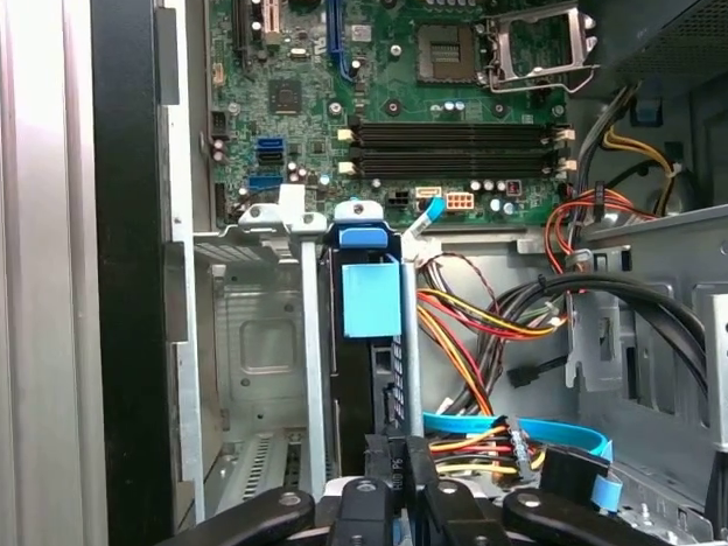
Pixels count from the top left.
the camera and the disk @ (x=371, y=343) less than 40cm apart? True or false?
True.

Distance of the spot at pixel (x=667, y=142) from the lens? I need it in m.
0.345m.

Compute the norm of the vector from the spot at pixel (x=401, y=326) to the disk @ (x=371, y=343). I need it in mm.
14mm.

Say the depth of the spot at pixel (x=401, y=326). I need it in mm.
174mm.

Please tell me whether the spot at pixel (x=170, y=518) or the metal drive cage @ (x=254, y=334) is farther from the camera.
The metal drive cage @ (x=254, y=334).

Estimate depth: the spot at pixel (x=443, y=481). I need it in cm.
11.6cm.

